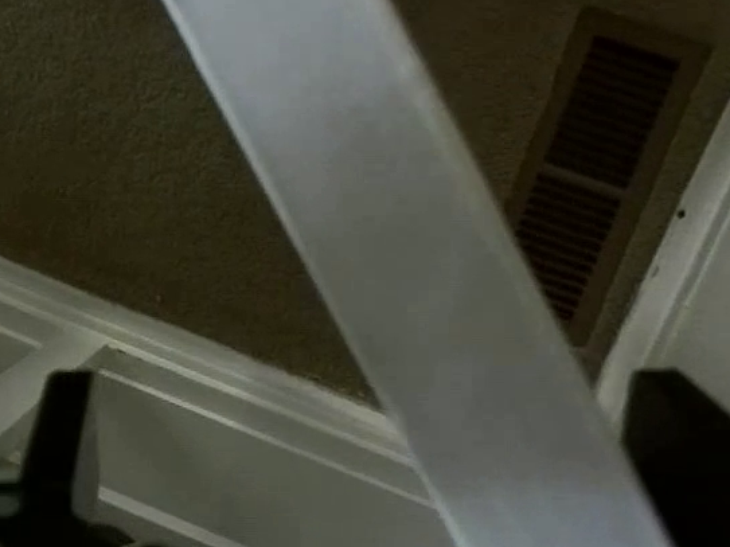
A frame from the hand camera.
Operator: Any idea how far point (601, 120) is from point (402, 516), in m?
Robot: 0.478 metres
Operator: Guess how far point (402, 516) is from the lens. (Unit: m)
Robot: 1.065 metres
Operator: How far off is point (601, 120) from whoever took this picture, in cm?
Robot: 113.4 centimetres
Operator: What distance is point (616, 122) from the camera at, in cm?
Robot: 113.6 centimetres
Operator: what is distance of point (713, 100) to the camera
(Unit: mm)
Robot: 1139 millimetres
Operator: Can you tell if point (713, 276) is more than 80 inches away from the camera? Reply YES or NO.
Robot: NO
